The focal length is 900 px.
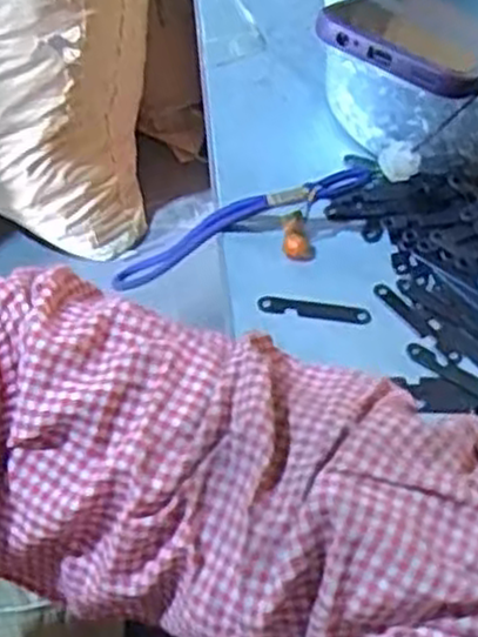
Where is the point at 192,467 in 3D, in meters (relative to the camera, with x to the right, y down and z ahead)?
(-0.016, 0.049, 0.305)

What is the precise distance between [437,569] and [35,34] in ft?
3.472

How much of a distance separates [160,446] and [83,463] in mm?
29

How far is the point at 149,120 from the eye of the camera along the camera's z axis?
63.17 inches

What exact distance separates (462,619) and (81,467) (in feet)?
0.429

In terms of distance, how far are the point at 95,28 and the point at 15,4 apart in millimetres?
131

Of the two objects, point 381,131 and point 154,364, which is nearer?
point 154,364

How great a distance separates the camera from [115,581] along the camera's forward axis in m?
0.319

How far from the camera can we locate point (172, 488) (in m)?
0.303

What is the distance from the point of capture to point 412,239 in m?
0.457

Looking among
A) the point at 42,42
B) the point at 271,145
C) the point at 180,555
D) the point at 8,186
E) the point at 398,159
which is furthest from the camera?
the point at 8,186

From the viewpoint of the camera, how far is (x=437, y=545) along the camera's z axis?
0.277 m

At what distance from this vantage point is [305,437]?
12.21 inches

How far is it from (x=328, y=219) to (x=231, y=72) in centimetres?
12.4

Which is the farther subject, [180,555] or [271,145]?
[271,145]

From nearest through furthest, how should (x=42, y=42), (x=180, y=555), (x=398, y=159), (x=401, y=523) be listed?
(x=401, y=523) < (x=180, y=555) < (x=398, y=159) < (x=42, y=42)

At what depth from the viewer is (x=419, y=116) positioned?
1.522ft

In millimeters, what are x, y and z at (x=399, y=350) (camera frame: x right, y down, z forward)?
(73, 14, 421)

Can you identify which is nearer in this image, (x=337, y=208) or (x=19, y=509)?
(x=19, y=509)

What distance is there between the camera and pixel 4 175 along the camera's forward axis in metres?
1.330

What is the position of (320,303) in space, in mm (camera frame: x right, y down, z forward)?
(39, -7, 436)

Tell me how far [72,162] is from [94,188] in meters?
0.073

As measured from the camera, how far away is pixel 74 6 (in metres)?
1.168
